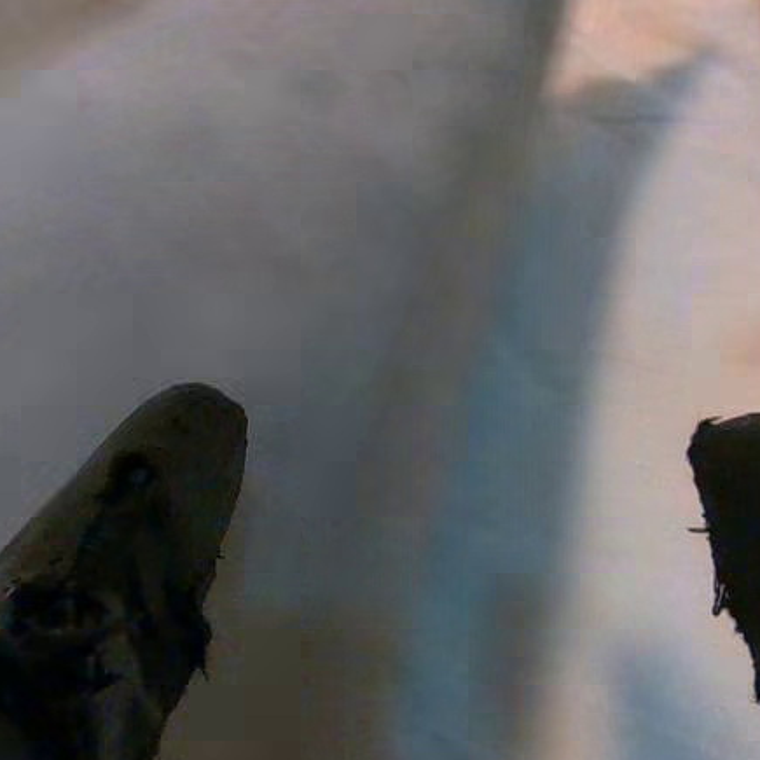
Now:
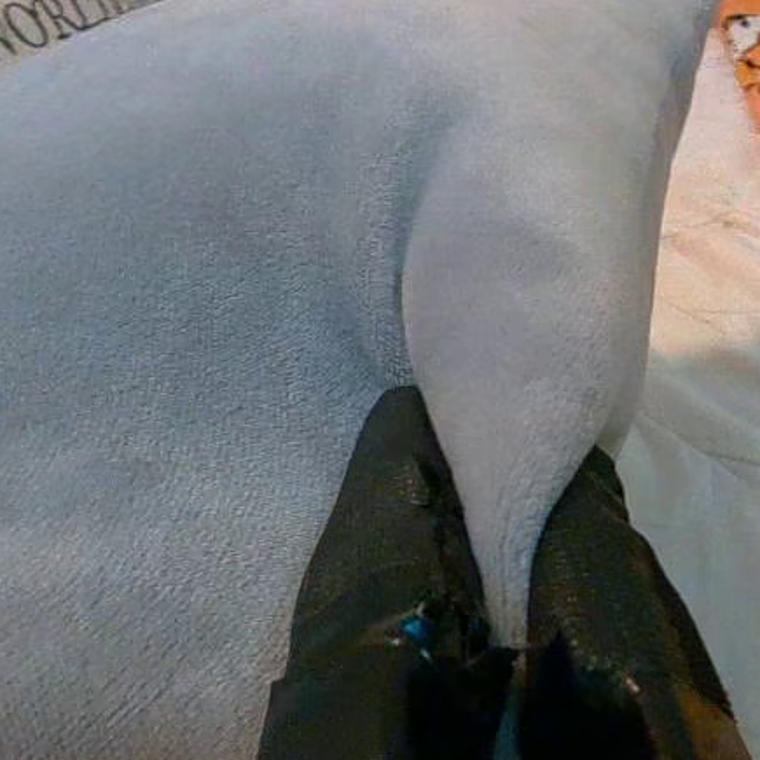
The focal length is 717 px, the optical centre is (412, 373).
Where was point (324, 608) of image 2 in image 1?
on the gripper
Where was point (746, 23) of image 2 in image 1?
out of view
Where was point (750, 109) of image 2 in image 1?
out of view
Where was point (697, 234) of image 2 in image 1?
out of view
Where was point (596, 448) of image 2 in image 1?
on the gripper
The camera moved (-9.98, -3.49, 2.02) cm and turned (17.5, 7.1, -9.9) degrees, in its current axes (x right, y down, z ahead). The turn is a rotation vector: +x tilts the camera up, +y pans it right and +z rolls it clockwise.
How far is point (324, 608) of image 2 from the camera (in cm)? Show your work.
Match in image 1: it moves with the camera, so can't triangulate
Depth by eye ≈ 6.3 cm
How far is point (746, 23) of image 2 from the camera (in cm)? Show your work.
Match in image 1: out of view, so can't triangulate
Depth by eye ≈ 77.9 cm
